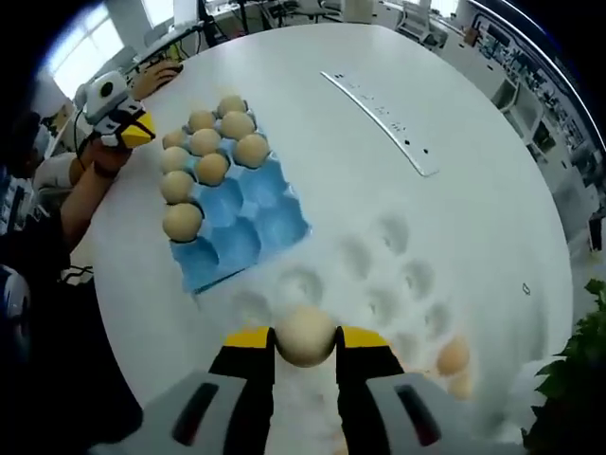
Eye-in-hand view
greater camera distance (the blue egg tray at (248, 220), pixel (151, 175)): Pixel (151, 175)
greater camera distance (pixel (194, 173), pixel (381, 138)): Pixel (381, 138)
greater camera distance (pixel (312, 116), pixel (271, 183)): Pixel (312, 116)
pixel (166, 291) camera distance: 20.0 centimeters
estimated depth of pixel (302, 291): 17.5 centimeters
line length the blue egg tray at (248, 220) to pixel (151, 175): 22.6 centimeters
